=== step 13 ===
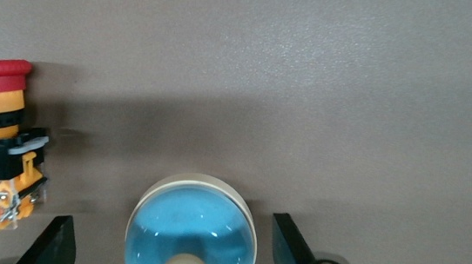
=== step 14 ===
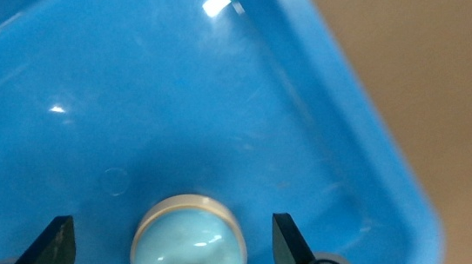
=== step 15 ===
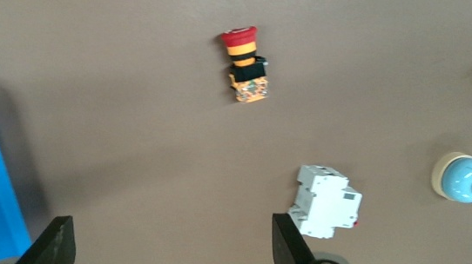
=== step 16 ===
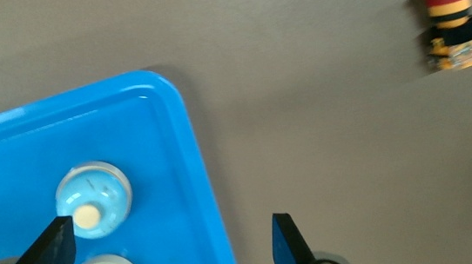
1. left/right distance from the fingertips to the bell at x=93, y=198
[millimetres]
Left by 72 mm
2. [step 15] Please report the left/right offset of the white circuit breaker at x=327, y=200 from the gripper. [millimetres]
Right by 165 mm
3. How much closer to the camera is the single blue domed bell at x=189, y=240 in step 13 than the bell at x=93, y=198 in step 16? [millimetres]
137 mm
